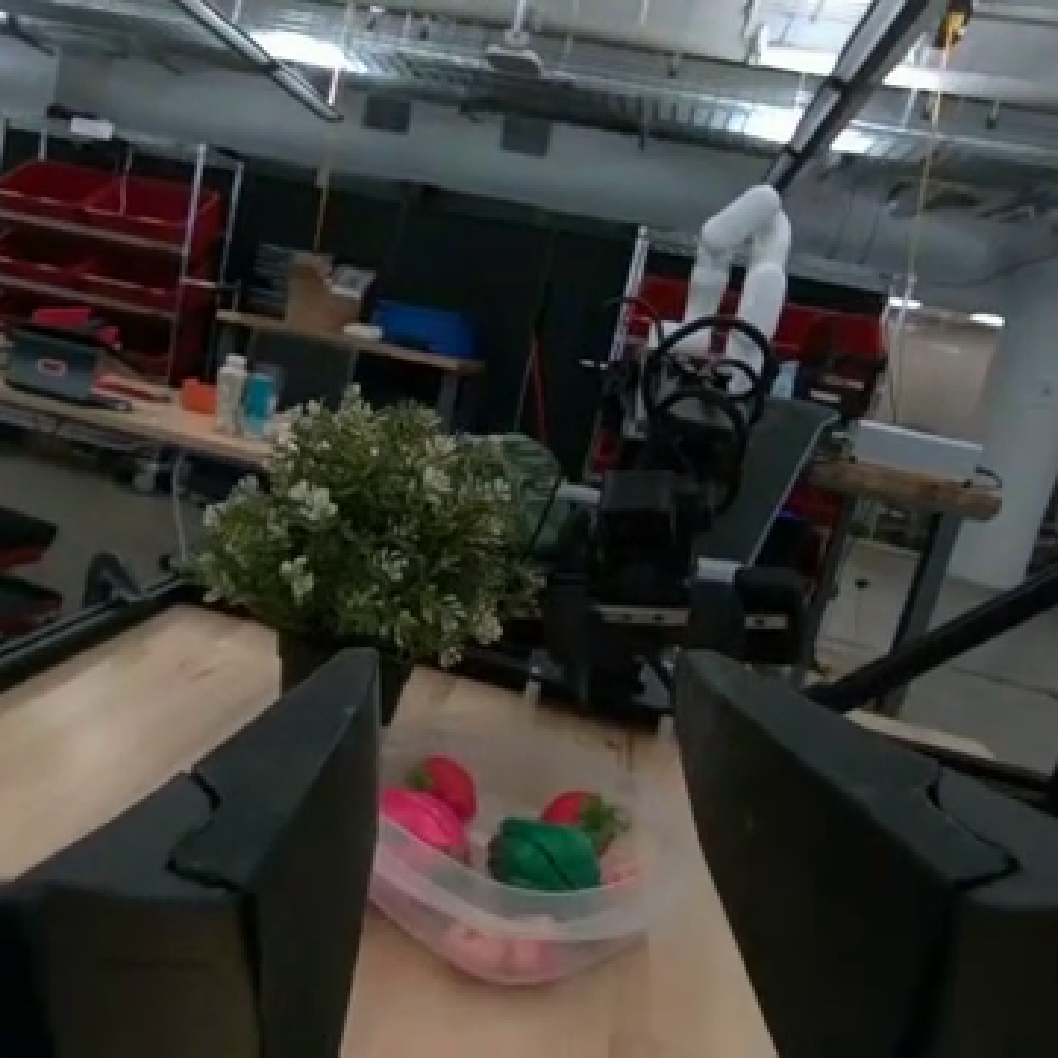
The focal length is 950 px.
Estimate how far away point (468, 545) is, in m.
0.544
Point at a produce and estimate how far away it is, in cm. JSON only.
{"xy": [545, 862], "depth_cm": 43.4}
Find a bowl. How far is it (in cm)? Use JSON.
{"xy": [518, 936], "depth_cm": 39.0}
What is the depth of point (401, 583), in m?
0.515
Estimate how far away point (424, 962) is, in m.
0.417
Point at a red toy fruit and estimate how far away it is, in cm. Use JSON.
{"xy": [577, 809], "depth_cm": 50.1}
